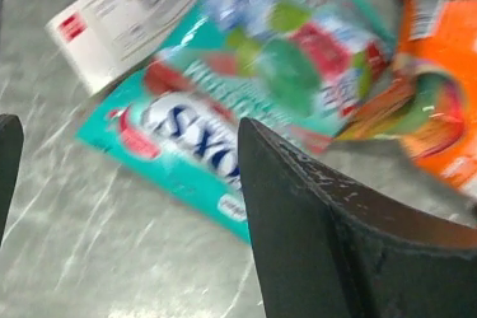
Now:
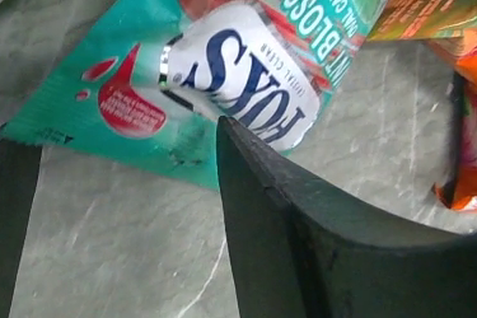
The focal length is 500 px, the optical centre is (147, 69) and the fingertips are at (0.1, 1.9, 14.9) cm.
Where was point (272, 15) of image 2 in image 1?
[210, 102]
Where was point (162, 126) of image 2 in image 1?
[157, 155]
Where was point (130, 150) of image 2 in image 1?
[143, 165]
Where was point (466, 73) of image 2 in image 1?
[428, 173]
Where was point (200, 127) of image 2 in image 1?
[180, 162]
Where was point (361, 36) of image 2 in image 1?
[307, 128]
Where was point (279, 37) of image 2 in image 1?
[219, 115]
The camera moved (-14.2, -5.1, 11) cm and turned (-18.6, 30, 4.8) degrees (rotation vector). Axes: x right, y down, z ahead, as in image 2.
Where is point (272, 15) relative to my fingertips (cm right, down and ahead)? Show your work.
In image 1: (210, 102)
Lens distortion: small
With the camera's turn undone = (210, 102) rotated by (18.6, -30, -4.8) degrees = (-73, -65)
Disparity in x = -73 - 272 = -345 px
Pixels from centre = -73 - 147 = -220 px
Depth = (focal length * move right - pixels from centre * move ahead) / disparity = (500 * (-14.2) - (-220) * 11) / (-345) = (-7100 - (-2420)) / (-345) = -4680 / (-345) = 13.6 cm
Right of the camera = (x - centre x) * depth / focal length = (272 - 147) * 13.6 / 500 = 3.4 cm
Down from the camera = (y - centre y) * depth / focal length = (15 - 69) * 13.6 / 500 = -1.5 cm
Offset = (right, down, depth) - fingertips = (3.4, -1.5, 13.6) - (0.1, 1.9, 14.9) = (3.3, -3.4, -1.3) cm
If I closed now, would that point be between the fingertips? no
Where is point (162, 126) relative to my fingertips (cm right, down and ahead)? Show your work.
In image 1: (157, 155)
Lens distortion: small
With the camera's turn undone = (157, 155) rotated by (18.6, -30, -4.8) degrees = (-129, -1)
Disparity in x = -129 - 162 = -291 px
Pixels from centre = -129 - 147 = -276 px
Depth = (focal length * move right - pixels from centre * move ahead) / disparity = (500 * (-14.2) - (-276) * 11) / (-291) = (-7100 - (-3036)) / (-291) = -4064 / (-291) = 14.0 cm
Right of the camera = (x - centre x) * depth / focal length = (162 - 147) * 14.0 / 500 = 0.4 cm
Down from the camera = (y - centre y) * depth / focal length = (126 - 69) * 14.0 / 500 = 1.6 cm
Offset = (right, down, depth) - fingertips = (0.4, 1.6, 14.0) - (0.1, 1.9, 14.9) = (0.3, -0.3, -0.9) cm
If I closed now, would that point be between the fingertips? yes
